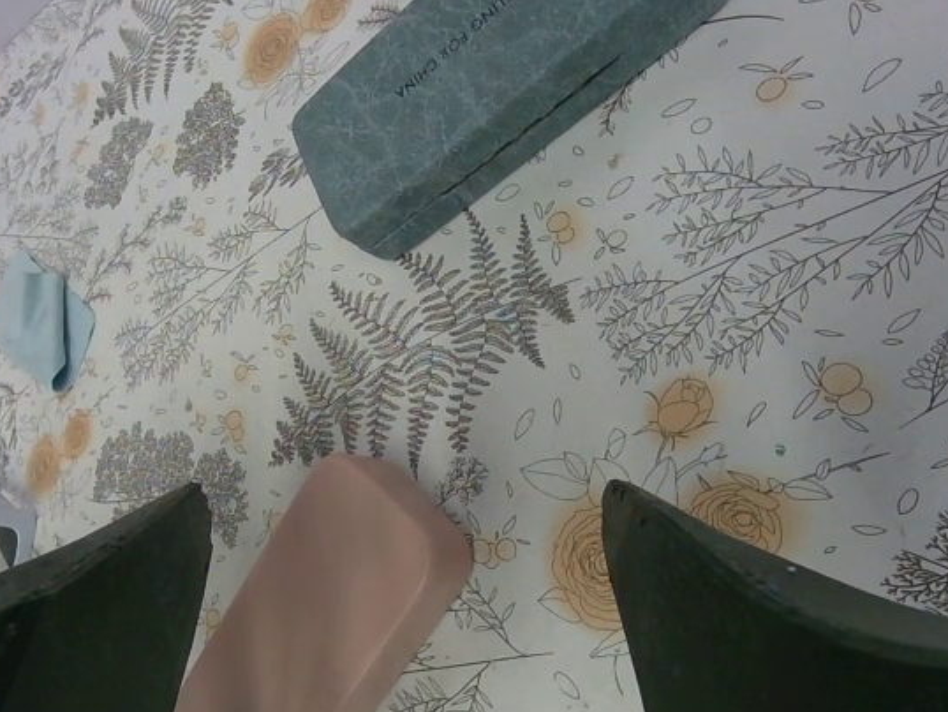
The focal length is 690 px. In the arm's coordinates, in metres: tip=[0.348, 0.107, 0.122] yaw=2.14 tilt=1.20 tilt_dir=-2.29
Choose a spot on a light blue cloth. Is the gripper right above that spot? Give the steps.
Light blue cloth: at (41, 326)
Going straight down, the gripper lands at: (590, 530)
Offset right in the image ≈ -0.357 m
Offset up in the image ≈ 0.147 m
Image right, in the arm's axes = (cos(yaw), sin(yaw)) = (cos(2.14), sin(2.14)) = (-0.539, 0.842)
Image up, in the arm's axes = (-sin(yaw), cos(yaw)) = (-0.842, -0.539)
Move = offset right * image right + offset up * image up = -0.357 * (-0.539, 0.842) + 0.147 * (-0.842, -0.539) = (0.069, -0.380) m
Target = tip + move = (0.348, 0.107) + (0.069, -0.380) = (0.417, -0.273) m
Distance to move = sqrt(0.069^2 + (-0.380)^2) = 0.386 m
Lined up (within 0.02 m)? 0.386 >= 0.02, so no
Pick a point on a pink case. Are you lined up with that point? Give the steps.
Pink case: at (362, 566)
Going straight down, the gripper lands at: (590, 530)
Offset right in the image ≈ -0.074 m
Offset up in the image ≈ -0.011 m
Image right, in the arm's axes = (cos(yaw), sin(yaw)) = (cos(2.14), sin(2.14)) = (-0.539, 0.842)
Image up, in the arm's axes = (-sin(yaw), cos(yaw)) = (-0.842, -0.539)
Move = offset right * image right + offset up * image up = -0.074 * (-0.539, 0.842) + (-0.011) * (-0.842, -0.539) = (0.049, -0.056) m
Target = tip + move = (0.348, 0.107) + (0.049, -0.056) = (0.397, 0.051) m
Distance to move = sqrt(0.049^2 + (-0.056)^2) = 0.074 m
Lined up (within 0.02 m)? 0.074 >= 0.02, so no
